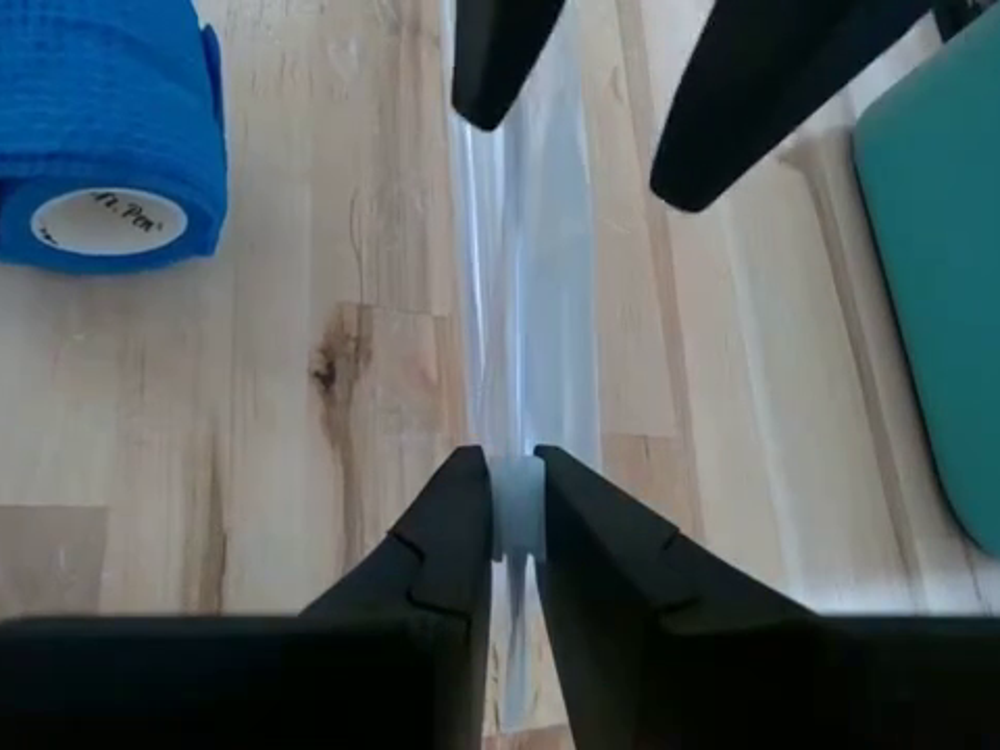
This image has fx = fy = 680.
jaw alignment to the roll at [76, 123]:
left 0.075 m and up 0.055 m
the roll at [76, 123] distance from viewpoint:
0.117 m
